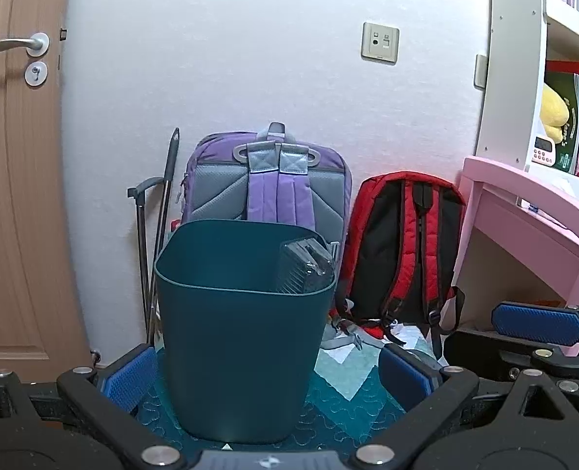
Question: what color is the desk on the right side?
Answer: the desk is pink.

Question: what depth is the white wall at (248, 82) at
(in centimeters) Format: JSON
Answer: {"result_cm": 73.5}

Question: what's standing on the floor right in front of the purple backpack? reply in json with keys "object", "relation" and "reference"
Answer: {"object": "dark bin", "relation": "in front of", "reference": "purple backpack"}

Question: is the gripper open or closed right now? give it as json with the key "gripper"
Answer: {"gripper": "open"}

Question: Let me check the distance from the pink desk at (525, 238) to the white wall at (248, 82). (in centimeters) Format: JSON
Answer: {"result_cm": 65.5}

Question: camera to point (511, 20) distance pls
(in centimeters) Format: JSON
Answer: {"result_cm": 61.0}

